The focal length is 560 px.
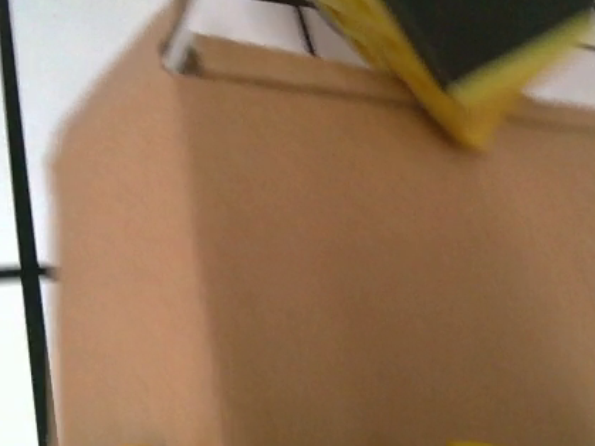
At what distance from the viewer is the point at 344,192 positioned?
114 mm

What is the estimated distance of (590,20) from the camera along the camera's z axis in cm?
11.3

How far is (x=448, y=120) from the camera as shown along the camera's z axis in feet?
0.418

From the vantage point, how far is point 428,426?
0.329 feet

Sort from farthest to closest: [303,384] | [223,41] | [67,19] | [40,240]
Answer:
1. [67,19]
2. [40,240]
3. [223,41]
4. [303,384]

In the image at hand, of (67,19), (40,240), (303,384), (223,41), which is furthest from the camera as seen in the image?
(67,19)

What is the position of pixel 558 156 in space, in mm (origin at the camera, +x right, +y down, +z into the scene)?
(71, -18, 156)

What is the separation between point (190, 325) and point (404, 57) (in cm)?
6.8

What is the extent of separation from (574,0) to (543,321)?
67mm

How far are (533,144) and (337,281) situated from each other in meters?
0.080

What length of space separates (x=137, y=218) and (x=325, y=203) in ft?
0.121

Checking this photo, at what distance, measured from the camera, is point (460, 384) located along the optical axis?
108 mm

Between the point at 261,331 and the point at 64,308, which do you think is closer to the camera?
the point at 261,331

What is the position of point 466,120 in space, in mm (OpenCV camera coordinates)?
(37, -22, 124)

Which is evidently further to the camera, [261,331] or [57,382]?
[57,382]

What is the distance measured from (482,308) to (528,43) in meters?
0.054

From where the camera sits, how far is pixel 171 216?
0.330 ft

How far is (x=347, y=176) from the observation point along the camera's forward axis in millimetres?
117

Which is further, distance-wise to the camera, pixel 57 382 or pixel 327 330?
pixel 57 382

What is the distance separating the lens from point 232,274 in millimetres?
95

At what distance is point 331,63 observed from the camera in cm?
12.8

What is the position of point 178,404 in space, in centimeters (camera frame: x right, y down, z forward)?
(-2.0, 3.0, 9.1)

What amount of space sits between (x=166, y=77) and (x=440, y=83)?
0.053 meters
